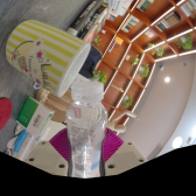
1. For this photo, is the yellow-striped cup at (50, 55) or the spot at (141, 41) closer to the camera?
The yellow-striped cup at (50, 55) is closest.
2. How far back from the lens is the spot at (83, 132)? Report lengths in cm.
Maybe 9.5 cm.
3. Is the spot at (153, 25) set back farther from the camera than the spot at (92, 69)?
Yes.
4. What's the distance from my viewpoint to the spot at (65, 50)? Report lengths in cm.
I'd say 8.1 cm.
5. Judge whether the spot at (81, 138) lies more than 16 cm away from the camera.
No.
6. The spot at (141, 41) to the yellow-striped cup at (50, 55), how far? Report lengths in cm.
They're about 284.3 cm apart.
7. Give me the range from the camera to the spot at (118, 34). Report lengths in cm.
It's about 216.8 cm away.
